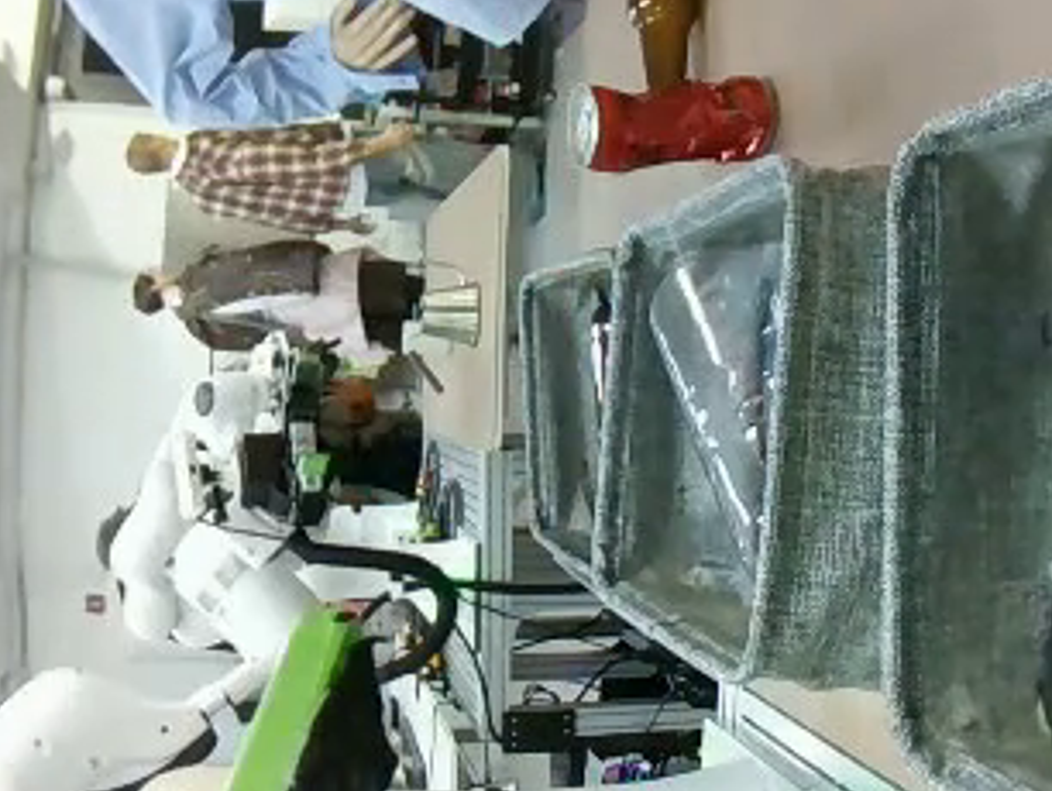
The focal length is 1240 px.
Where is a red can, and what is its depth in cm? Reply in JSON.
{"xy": [723, 122], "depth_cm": 75.7}
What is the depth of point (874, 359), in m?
0.484
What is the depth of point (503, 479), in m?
2.352
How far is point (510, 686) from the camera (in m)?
2.363
